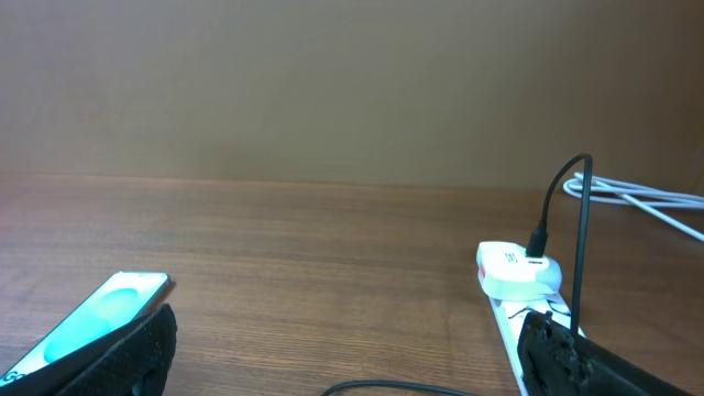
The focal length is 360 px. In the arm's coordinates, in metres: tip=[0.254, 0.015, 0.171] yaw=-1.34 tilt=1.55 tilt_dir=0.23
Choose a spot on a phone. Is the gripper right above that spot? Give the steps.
Phone: at (125, 296)
Where the gripper would land: below the image
Gap right in the image ≈ -0.230 m
Gap up in the image ≈ 0.212 m
Image right, in the arm's axes = (cos(yaw), sin(yaw)) = (cos(-1.34), sin(-1.34)) = (0.229, -0.973)
Image up, in the arm's axes = (-sin(yaw), cos(yaw)) = (0.973, 0.229)
Move = gap right × image right + gap up × image up = -0.230 × (0.229, -0.973) + 0.212 × (0.973, 0.229) = (0.154, 0.272) m
Goal = tip + move = (0.254, 0.015) + (0.154, 0.272) = (0.408, 0.287) m
Distance to move = √(0.154² + 0.272²) = 0.313 m
Lined up (within 0.02 m)? 0.313 ≥ 0.02, so no
